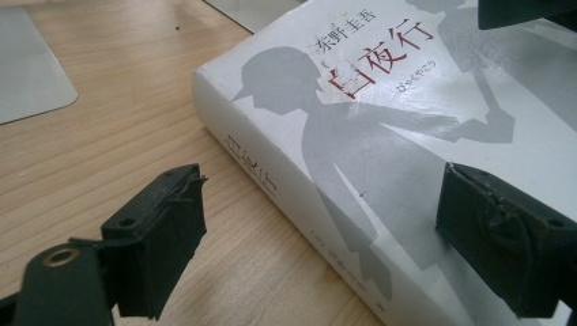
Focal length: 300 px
I'd like the distance from the camera to the point at (x=260, y=250). Answer in cm. A rough figure will do. Spell it out.
=> Fourteen centimetres
If I'm looking through this camera, how far away is the point at (x=436, y=127) (cm)? A rough figure will do. Spell it out.
=> Thirteen centimetres
Quick one: the point at (x=400, y=213) or the point at (x=176, y=182), which is farther out from the camera?
=> The point at (x=400, y=213)
distance from camera to the point at (x=242, y=15) (cm)? A rough figure will do. Spell it out.
=> Twenty-seven centimetres
How far does the point at (x=217, y=74) lie from the point of view of this shot (cm)? A rough figure will do. Spell it out.
=> Fifteen centimetres
Estimate depth: the point at (x=313, y=181). Answer in cm. A rough figure will do. Spell it out.
=> Twelve centimetres
